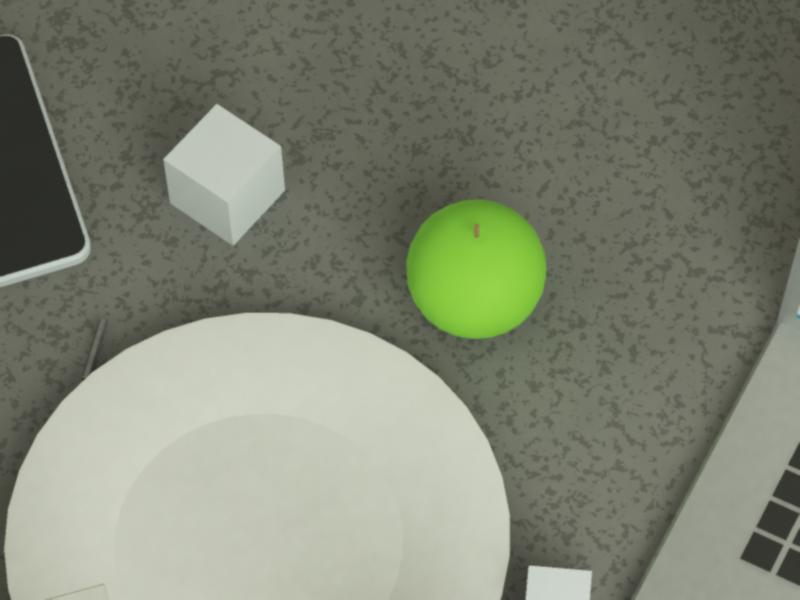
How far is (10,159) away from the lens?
1.58 m

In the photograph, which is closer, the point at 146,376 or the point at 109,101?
the point at 146,376

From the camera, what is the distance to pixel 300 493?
58.59 inches

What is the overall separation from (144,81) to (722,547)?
1.338 ft

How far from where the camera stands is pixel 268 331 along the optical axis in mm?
1523

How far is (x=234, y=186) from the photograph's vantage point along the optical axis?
1532mm

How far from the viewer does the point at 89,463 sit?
4.891 feet

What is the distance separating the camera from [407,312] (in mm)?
1543

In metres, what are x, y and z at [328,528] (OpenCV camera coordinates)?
(-0.035, 0.112, 1.479)

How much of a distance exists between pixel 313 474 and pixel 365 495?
0.03 meters

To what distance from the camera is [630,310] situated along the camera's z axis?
1.54 metres

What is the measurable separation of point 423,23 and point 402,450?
264 mm

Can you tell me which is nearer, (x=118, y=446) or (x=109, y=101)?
(x=118, y=446)

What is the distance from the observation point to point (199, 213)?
156.2 centimetres

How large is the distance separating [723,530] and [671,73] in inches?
10.88

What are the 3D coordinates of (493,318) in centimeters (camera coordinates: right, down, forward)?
(4.6, 0.9, 149.4)
